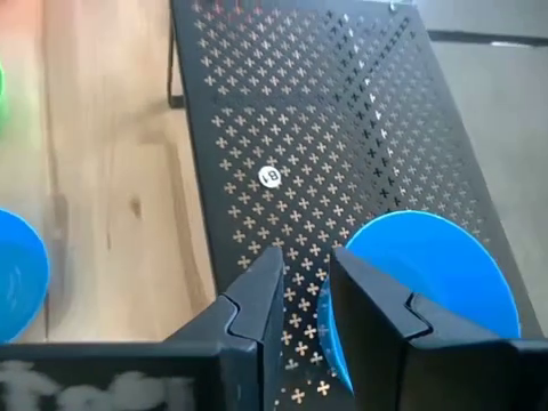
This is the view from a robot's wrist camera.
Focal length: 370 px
Is the distance from the camera to point (497,143) smaller than the distance from the camera to point (391,191)? Answer in JSON.
Answer:
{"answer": false}
I need to know which is nearer the camera, the blue bowl located at (425,280) or point (154,238). Answer in JSON.
Answer:
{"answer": "blue bowl located at (425,280)"}
am i right that point (230,162) is further from camera than point (372,276)
Answer in JSON.
Answer:
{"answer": true}
What's the depth to point (72,355) in millimetres? Answer in JSON.
Answer:
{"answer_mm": 34}
Give me the direct distance from point (372,276) to point (533,55). I need it in millimetres. Answer in JSON.
Answer:
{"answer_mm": 2855}
Check whether the distance from the camera to point (533,55) is below 5000mm. Answer in JSON.
Answer:
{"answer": true}
What's the length of the vector from the blue bowl located at (425,280) to point (497,143) in millimetres? Answer in JSON.
Answer:
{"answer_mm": 2006}
